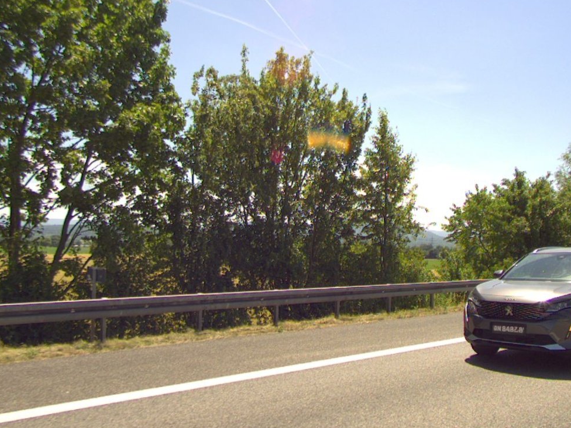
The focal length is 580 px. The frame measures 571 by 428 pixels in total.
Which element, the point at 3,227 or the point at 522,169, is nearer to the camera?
the point at 3,227

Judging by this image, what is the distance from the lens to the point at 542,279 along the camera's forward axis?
8.25 metres

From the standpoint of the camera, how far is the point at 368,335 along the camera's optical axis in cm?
1039

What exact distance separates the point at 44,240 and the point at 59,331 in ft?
6.17

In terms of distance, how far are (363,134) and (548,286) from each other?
11.1m

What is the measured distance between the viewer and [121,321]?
41.9 feet

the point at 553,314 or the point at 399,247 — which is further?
the point at 399,247

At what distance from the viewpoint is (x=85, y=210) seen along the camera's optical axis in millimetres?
13891

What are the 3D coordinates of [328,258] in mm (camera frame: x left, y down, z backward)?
(-1307, 1321, -17949)

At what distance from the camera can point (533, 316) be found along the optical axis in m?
7.84

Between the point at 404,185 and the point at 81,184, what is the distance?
1087 centimetres

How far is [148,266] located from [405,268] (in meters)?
10.9

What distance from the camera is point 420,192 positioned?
22.0m

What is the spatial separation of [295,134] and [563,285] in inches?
464

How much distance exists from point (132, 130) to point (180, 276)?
3594 mm

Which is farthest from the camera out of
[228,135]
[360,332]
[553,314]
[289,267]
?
[289,267]

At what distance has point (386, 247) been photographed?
66.1ft

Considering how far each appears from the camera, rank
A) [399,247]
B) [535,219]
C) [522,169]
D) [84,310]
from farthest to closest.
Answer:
[522,169]
[535,219]
[399,247]
[84,310]

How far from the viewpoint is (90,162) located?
15.3m

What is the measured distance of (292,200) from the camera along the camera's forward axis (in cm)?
1764

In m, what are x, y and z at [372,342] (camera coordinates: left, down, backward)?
(-1.43, 2.06, -9.58)

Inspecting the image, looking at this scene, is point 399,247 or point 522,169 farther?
point 522,169

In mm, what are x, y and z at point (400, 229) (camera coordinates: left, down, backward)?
(-3965, 530, -20310)
